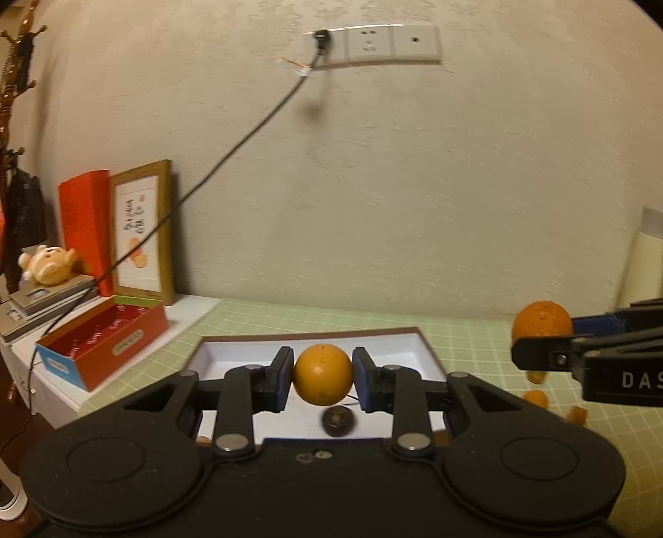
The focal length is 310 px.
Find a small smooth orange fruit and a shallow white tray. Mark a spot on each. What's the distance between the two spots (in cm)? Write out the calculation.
Small smooth orange fruit: at (323, 374), depth: about 13.7 cm
Shallow white tray: at (232, 351), depth: about 44.8 cm
Gap across the image: about 15.5 cm
Depth gap = 44.8 - 13.7 = 31.1 cm
Distance = sqrt(gap across the image^2 + depth gap^2) = sqrt(15.5^2 + 31.1^2) = 34.7 cm
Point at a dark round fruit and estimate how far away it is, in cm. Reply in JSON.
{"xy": [337, 420], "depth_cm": 30.4}
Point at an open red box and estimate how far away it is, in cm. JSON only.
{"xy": [103, 343], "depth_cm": 39.1}
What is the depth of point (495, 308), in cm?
54.9
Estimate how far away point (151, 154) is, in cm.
66.0
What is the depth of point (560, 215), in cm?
45.3
